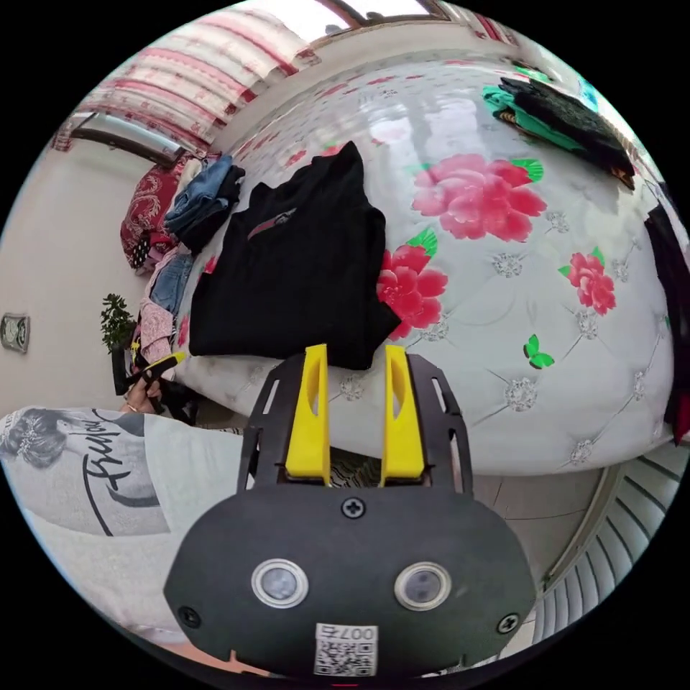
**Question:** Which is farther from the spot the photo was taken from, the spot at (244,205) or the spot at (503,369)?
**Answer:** spot at (244,205)

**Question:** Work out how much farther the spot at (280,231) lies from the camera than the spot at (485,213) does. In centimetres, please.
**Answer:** 18.0

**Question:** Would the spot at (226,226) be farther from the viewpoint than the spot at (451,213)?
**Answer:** Yep.

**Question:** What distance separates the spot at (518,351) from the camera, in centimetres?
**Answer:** 17.3

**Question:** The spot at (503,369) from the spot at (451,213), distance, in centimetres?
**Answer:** 22.4

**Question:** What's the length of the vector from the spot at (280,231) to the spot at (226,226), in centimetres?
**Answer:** 46.1

